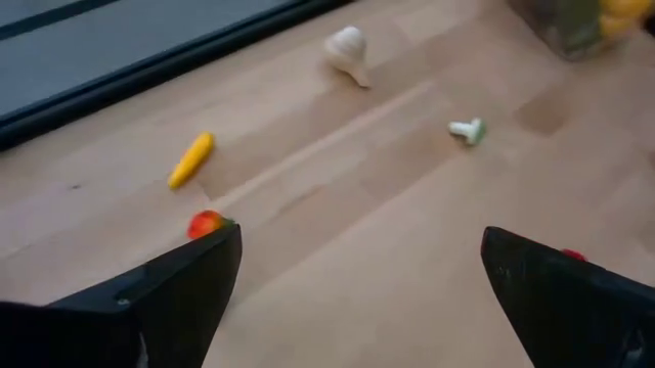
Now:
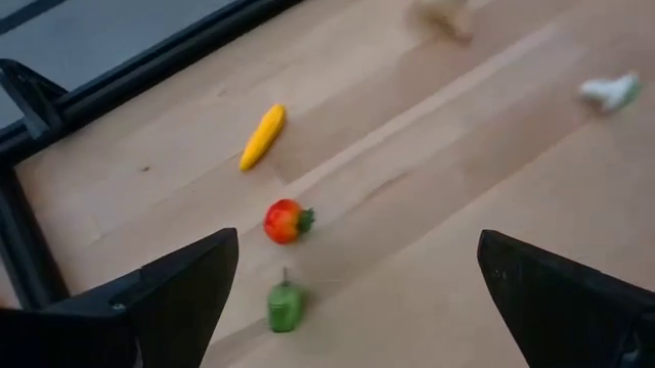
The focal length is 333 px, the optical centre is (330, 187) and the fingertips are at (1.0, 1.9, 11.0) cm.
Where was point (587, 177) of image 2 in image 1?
[460, 192]
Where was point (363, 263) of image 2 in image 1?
[279, 265]
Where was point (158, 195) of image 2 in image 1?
[87, 210]
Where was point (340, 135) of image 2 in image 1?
[261, 159]
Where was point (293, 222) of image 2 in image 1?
[214, 228]
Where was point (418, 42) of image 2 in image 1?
[327, 89]
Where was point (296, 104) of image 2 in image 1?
[223, 133]
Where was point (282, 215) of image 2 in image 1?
[205, 222]
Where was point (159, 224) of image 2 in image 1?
[86, 236]
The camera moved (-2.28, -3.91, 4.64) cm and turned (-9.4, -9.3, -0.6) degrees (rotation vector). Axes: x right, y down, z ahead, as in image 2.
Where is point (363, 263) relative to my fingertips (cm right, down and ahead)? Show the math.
Same point in image 1: (279, 265)
Lens distortion: small
Corrected for the turn = (279, 265) rotated by (9.4, 9.3, 0.6) degrees = (334, 208)
Shift in y = 208 - 263 = -55 px
Pixels from centre = 208 - 187 = 21 px
Depth = (focal length · move down - pixels from centre · move ahead) / shift = (333 · (-3.91) - 21 · 4.64) / (-55) = (-1302.03 - 97.44) / (-55) = -1399.47 / (-55) = 25.4 cm
Right of the camera = (x - centre x) · depth / focal length = (363 - 330) · 25.4 / 333 = 2.5 cm
Down from the camera = (y - centre y) · depth / focal length = (263 - 187) · 25.4 / 333 = 5.8 cm
From the fingertips = (right, down, depth) - fingertips = (2.5, 5.8, 25.4) - (1.0, 1.9, 11.0) = (1.5, 3.9, 14.4) cm
Would closing now pinch that exact spot? no
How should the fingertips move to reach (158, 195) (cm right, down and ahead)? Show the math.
Same point in image 1: (87, 210)
Lens distortion: small
Corrected for the turn = (87, 210) rotated by (9.4, 9.3, 0.6) degrees = (161, 153)
Shift in y = 153 - 195 = -42 px
Pixels from centre = 153 - 187 = -34 px
Depth = (focal length · move down - pixels from centre · move ahead) / shift = (333 · (-3.91) - (-34) · 4.64) / (-42) = (-1302.03 - (-157.76)) / (-42) = -1144.27 / (-42) = 27.2 cm
Right of the camera ≈ -14.3 cm
Down from the camera ≈ 0.7 cm
From the fingertips = (right, down, depth) - fingertips = (-14.3, 0.7, 27.2) - (1.0, 1.9, 11.0) = (-15.3, -1.2, 16.2) cm
Would closing now pinch that exact spot? no
